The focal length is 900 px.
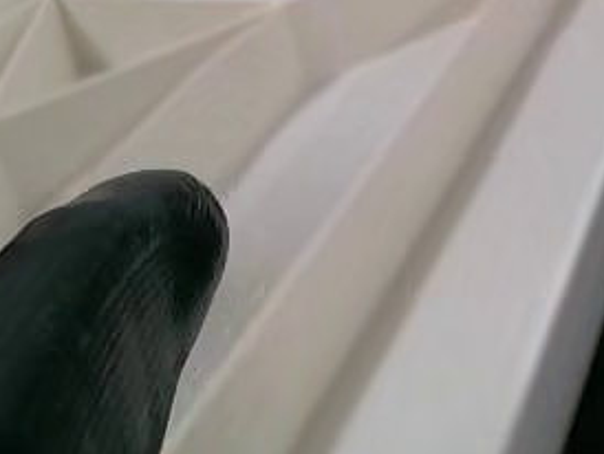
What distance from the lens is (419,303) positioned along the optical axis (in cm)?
22.3

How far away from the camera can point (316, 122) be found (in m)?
0.311

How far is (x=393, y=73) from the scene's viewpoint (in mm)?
330

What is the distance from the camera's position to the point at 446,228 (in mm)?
240

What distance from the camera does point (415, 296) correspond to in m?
0.224

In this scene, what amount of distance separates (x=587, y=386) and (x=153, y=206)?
14.2 cm

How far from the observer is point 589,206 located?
0.197 m

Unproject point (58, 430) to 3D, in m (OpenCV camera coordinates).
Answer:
(-0.017, 0.014, 0.066)

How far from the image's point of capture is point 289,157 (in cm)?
29.5

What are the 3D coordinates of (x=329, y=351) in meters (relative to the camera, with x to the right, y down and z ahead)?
(0.007, 0.028, 0.210)

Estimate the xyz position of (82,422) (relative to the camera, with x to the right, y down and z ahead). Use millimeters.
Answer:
(-16, 14, 69)

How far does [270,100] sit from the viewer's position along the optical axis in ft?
1.028

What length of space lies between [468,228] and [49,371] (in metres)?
0.182

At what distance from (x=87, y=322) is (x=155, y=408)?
0.69 inches

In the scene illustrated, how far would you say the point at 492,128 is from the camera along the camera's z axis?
0.895 ft
